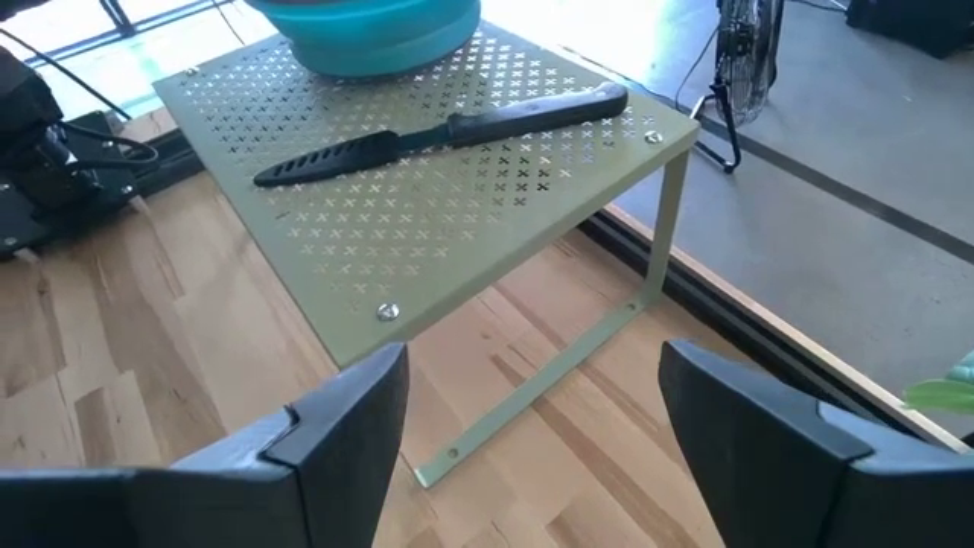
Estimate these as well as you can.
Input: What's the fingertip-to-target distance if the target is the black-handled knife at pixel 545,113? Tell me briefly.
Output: About 8.0 inches from the black-handled knife at pixel 545,113.
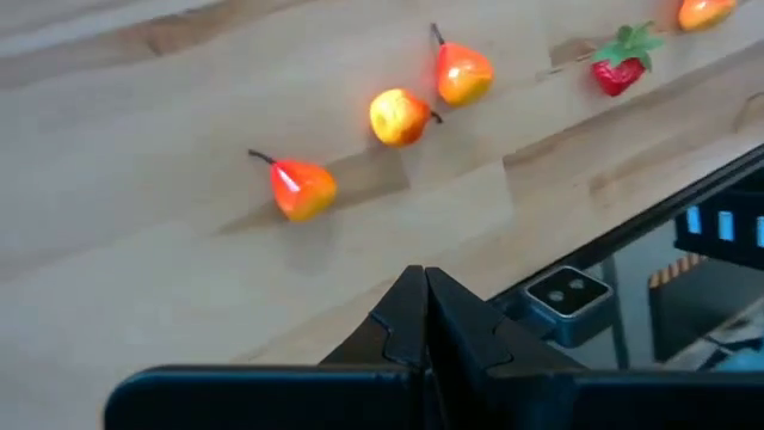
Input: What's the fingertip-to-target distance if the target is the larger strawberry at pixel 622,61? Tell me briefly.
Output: About 9.3 inches from the larger strawberry at pixel 622,61.
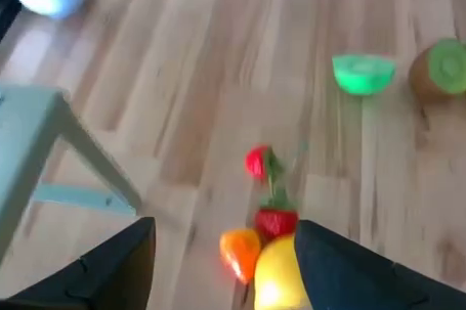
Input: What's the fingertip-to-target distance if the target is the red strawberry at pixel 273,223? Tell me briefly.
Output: About 5.5 inches from the red strawberry at pixel 273,223.
